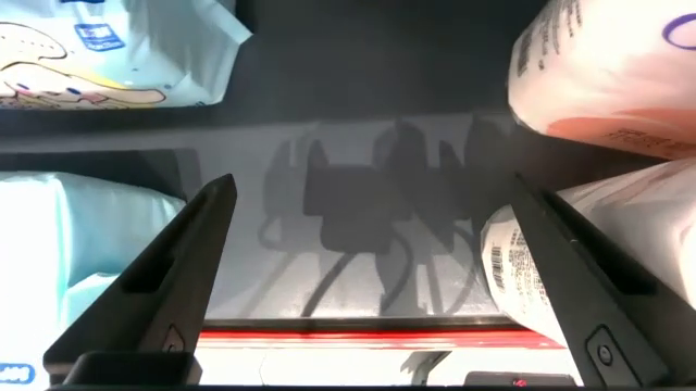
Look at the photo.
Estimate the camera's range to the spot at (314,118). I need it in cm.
It's roughly 24.2 centimetres from the lens.

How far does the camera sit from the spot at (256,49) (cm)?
Estimated at 25.1 centimetres.

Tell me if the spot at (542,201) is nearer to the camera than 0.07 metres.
no

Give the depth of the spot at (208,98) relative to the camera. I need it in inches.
It's roughly 9.3 inches from the lens.

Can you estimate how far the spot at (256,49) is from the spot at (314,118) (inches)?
roughly 2.7 inches

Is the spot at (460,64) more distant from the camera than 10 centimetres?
yes

